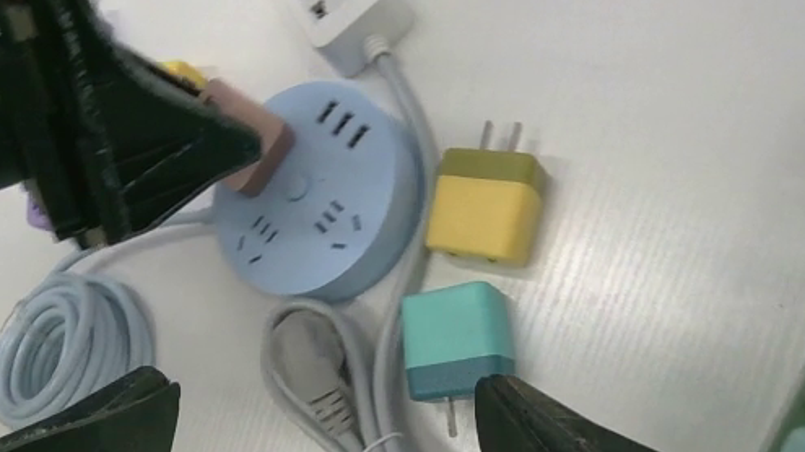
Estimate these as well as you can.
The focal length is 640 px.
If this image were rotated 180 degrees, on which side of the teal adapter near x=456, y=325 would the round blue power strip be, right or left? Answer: right
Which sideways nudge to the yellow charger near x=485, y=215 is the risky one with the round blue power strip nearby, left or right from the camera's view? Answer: left
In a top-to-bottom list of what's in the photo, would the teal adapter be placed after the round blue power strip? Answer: yes
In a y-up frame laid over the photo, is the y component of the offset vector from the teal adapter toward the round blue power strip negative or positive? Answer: positive
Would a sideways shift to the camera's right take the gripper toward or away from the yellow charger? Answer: toward
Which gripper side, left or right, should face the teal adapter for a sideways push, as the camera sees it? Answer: right
